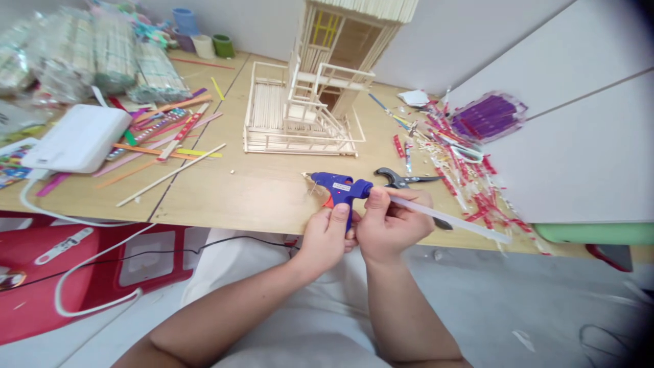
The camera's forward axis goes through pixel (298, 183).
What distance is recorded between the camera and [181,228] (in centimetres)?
72.6

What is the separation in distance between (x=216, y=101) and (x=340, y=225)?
1.329 ft

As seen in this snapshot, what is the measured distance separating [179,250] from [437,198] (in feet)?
3.240

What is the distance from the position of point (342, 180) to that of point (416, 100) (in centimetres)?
55.6

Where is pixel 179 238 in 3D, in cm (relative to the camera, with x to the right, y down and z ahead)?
(-53.9, 33.2, 72.2)

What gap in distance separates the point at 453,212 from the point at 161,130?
610 millimetres

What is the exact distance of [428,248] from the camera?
1.077 metres

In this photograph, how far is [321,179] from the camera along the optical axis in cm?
24.4

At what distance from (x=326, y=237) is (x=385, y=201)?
85 mm

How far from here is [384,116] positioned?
44.9 centimetres

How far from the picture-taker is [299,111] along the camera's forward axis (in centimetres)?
29.0

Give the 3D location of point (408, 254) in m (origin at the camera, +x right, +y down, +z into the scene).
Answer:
(0.748, 0.638, 1.086)

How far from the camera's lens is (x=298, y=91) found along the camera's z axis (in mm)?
317

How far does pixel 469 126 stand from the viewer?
0.455 m

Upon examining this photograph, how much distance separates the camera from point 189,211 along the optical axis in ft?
0.791

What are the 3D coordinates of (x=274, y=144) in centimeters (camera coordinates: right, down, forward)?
(-4.7, -10.2, 31.7)

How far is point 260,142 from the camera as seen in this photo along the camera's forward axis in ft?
1.035
